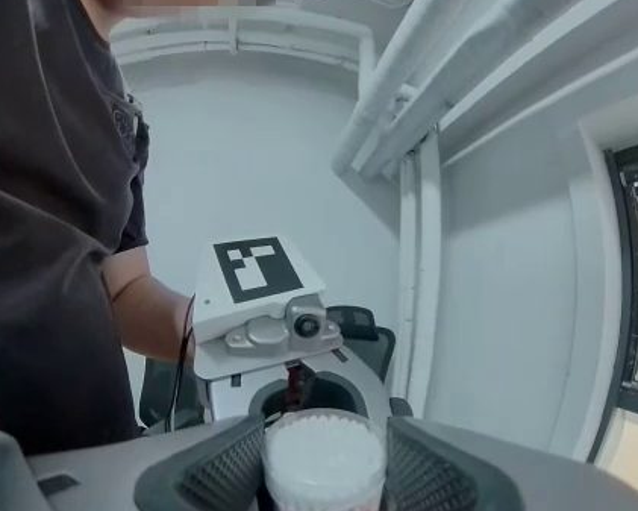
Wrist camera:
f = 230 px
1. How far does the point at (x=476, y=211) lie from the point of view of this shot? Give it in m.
0.92 meters, roughly.
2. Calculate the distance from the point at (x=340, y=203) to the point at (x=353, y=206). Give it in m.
About 0.09 meters, straight-line.
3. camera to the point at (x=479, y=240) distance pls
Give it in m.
It's about 0.89 meters away.
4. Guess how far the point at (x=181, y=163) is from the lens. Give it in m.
Depth: 1.31 meters.
